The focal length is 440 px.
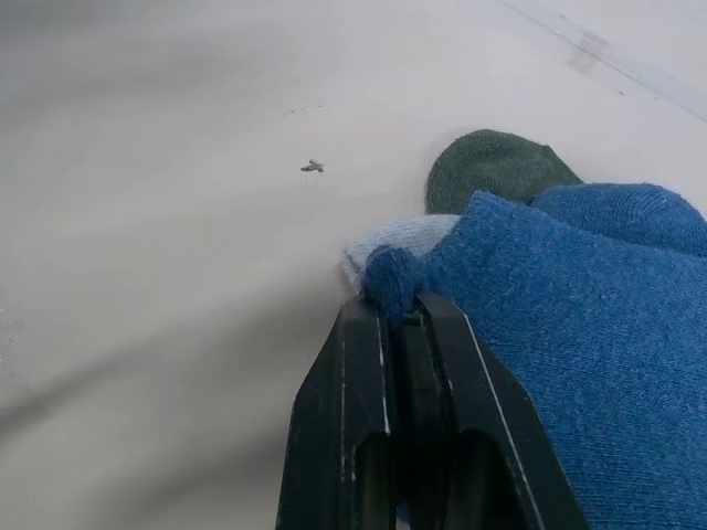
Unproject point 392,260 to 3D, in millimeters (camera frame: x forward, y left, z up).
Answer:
(88, -9, 1)

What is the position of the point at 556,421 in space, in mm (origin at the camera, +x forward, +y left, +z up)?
(91, -44, -33)

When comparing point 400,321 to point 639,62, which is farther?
point 639,62

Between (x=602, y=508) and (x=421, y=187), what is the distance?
121 mm

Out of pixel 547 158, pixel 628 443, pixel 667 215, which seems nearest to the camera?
pixel 628 443

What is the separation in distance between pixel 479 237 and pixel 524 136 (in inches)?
4.88

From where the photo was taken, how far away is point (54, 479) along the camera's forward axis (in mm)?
99

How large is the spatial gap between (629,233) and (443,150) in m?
0.086

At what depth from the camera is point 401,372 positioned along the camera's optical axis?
0.229 feet

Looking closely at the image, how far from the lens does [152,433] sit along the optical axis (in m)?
0.107

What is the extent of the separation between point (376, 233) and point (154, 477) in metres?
0.078

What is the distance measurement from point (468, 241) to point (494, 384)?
4.6 centimetres

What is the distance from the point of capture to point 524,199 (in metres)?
0.173

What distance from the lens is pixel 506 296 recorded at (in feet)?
0.330

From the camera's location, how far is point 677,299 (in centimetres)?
10.7

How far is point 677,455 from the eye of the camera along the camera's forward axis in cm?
8.9

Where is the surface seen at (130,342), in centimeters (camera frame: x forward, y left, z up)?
(11.9, 6.0, -2.2)

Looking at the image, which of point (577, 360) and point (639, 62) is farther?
point (639, 62)

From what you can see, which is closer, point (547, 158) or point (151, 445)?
point (151, 445)

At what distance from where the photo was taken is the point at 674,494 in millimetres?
85

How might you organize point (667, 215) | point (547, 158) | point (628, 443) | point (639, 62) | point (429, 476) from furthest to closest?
point (639, 62) > point (547, 158) > point (667, 215) > point (628, 443) > point (429, 476)

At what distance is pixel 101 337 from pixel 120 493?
4.1cm

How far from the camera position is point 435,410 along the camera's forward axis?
62 mm
